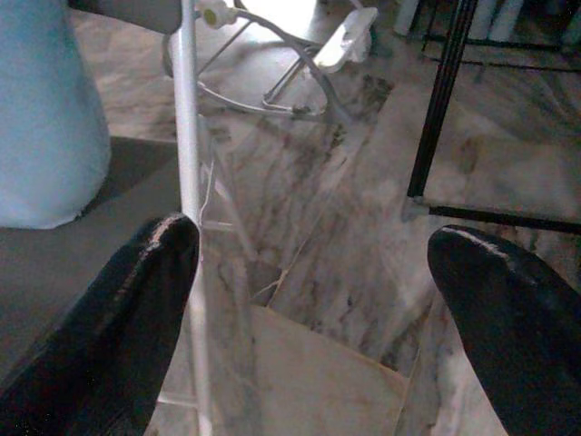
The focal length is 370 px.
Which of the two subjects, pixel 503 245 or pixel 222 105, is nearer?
pixel 503 245

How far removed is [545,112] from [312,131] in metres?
0.70

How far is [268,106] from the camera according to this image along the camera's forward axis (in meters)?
1.09

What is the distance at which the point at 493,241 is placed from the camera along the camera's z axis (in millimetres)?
81

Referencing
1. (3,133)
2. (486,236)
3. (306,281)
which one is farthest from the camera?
(306,281)

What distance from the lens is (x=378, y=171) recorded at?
959 millimetres

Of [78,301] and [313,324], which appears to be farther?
[313,324]

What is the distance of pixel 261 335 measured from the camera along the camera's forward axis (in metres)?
0.71

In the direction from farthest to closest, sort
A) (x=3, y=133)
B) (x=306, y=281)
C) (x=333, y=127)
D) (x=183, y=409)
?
(x=333, y=127) → (x=306, y=281) → (x=183, y=409) → (x=3, y=133)

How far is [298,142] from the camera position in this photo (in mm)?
1017

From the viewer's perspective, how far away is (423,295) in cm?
76.6

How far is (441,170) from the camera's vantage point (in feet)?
3.13

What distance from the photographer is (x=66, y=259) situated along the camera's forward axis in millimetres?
340

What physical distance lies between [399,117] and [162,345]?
1.11m

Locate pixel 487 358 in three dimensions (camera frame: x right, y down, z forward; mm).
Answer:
(42, 30, 78)

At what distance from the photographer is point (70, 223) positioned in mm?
363

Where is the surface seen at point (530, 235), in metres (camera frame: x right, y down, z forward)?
(0.547, 0.041, 0.837)

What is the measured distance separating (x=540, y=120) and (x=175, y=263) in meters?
1.28

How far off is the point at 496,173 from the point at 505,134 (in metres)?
0.16

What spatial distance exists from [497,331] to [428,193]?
893 mm

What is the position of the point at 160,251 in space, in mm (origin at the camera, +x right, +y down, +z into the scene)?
(-27, 7, 76)

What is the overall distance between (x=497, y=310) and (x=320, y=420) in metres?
0.65

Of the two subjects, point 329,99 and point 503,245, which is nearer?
point 503,245
